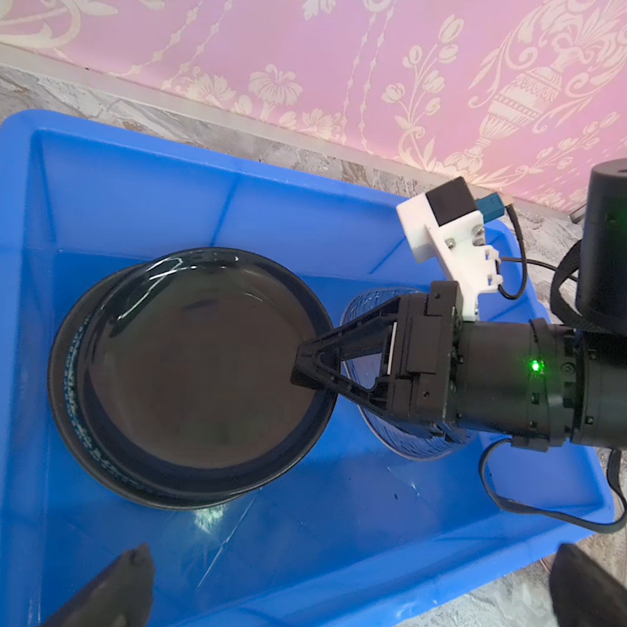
Question: If this photo were printed as a transparency, would the black plate at pixel [187, 419] appear on the right or left when viewed face-down?
Answer: right

Question: Which side of the frame should the arm head for if it wants to avoid the black plate at pixel [187, 419]: left or right?
Answer: right

